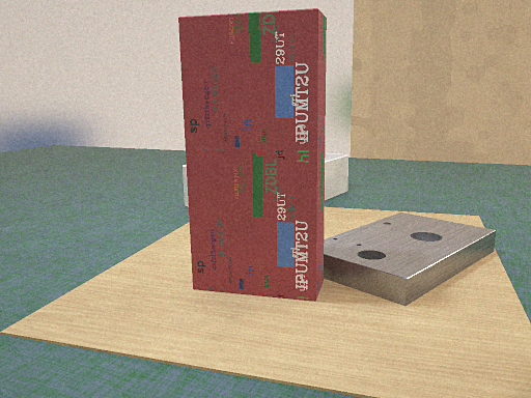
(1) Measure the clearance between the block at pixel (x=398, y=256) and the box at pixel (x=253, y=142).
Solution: 0.7cm
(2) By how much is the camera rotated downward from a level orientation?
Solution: 13°
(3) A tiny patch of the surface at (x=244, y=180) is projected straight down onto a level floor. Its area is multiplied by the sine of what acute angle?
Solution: 0°
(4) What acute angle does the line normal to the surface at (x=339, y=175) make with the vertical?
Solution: 90°
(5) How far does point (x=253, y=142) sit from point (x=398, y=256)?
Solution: 15.8cm
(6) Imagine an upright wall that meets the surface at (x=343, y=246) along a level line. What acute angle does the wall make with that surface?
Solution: 90°
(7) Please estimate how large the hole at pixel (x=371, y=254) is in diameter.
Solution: 2.4cm
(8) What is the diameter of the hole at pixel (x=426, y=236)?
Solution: 2.9cm
